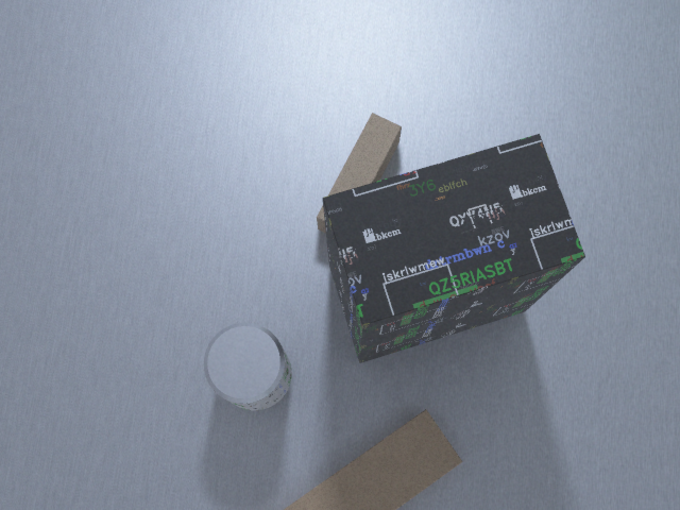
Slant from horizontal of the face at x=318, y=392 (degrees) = 0
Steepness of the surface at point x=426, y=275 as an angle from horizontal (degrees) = 0
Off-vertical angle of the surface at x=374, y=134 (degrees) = 90
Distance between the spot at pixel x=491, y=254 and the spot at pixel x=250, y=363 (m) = 0.259
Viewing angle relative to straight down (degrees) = 13
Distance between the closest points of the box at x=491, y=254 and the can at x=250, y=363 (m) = 0.067
